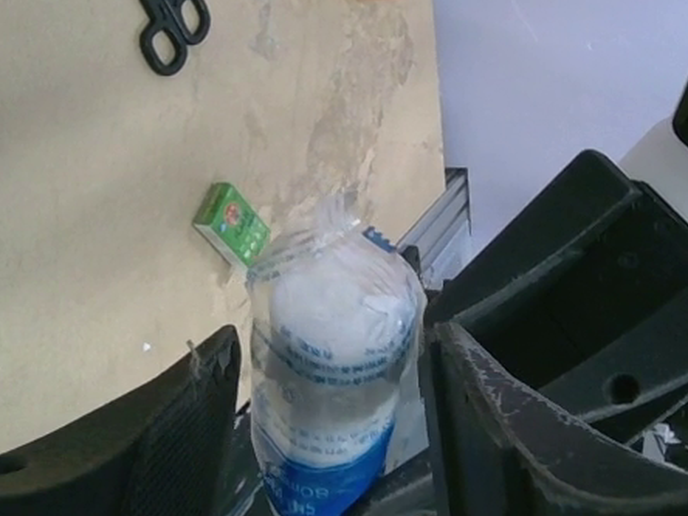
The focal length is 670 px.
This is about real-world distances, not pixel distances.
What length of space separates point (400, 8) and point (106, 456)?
26.65 inches

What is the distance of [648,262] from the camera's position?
0.643ft

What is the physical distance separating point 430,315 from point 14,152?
23.0 cm

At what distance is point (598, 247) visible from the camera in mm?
204

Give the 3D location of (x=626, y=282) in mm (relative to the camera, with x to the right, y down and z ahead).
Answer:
(86, 8, 199)

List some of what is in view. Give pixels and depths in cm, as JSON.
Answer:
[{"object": "small green cardboard box", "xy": [230, 223], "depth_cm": 44.3}]

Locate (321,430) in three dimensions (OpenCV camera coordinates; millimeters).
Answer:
(-4, 36, 141)

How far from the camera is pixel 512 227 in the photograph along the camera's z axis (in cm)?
20.5

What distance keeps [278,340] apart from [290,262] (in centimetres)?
1.6

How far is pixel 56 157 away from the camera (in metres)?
0.34

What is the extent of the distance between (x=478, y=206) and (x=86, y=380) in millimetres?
646

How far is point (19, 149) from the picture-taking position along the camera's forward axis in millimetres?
322

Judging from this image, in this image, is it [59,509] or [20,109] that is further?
[20,109]

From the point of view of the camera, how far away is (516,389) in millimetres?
108

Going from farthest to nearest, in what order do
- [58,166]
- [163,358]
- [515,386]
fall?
1. [163,358]
2. [58,166]
3. [515,386]

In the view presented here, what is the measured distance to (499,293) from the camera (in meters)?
0.20

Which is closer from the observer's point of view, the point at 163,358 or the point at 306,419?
the point at 306,419

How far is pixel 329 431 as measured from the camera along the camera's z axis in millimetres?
141
